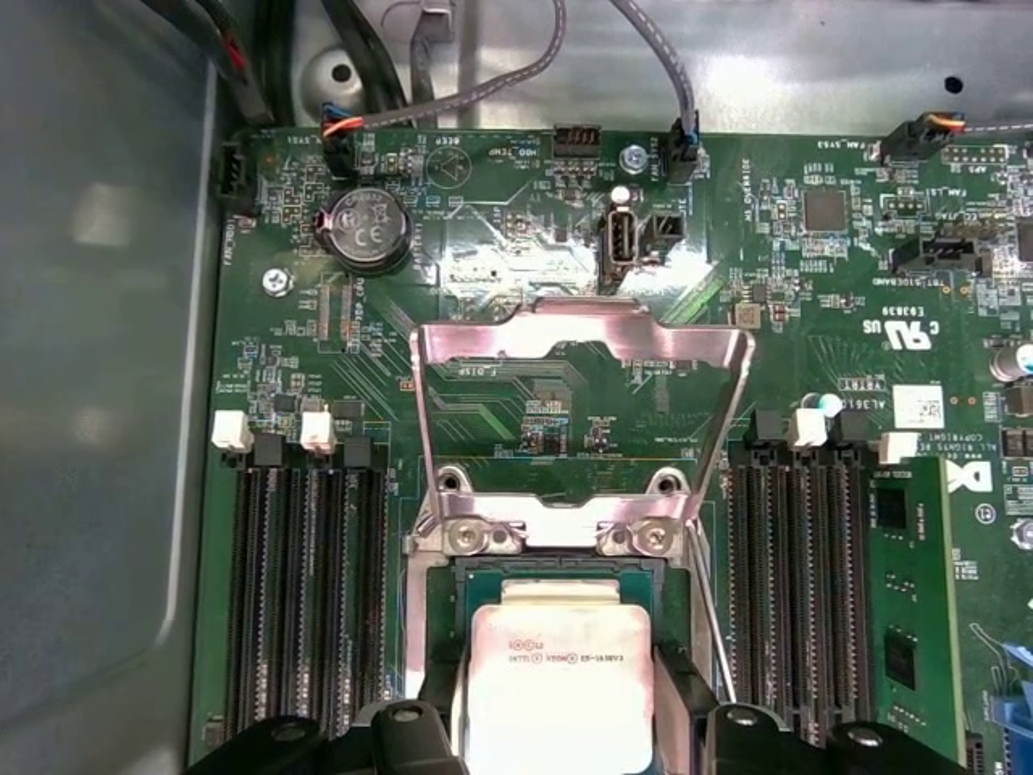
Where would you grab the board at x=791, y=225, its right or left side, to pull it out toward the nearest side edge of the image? Right
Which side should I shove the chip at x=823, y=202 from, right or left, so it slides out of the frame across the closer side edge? Left
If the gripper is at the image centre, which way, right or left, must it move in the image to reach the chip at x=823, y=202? Right
